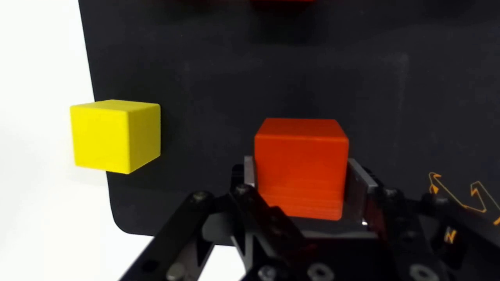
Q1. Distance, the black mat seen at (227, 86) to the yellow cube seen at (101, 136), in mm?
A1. Straight line: 105 millimeters.

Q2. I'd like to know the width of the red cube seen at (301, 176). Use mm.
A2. roughly 50 millimeters

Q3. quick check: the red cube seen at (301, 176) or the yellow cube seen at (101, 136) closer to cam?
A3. The red cube is nearer.

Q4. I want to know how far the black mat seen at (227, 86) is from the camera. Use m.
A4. Approximately 0.241 meters.

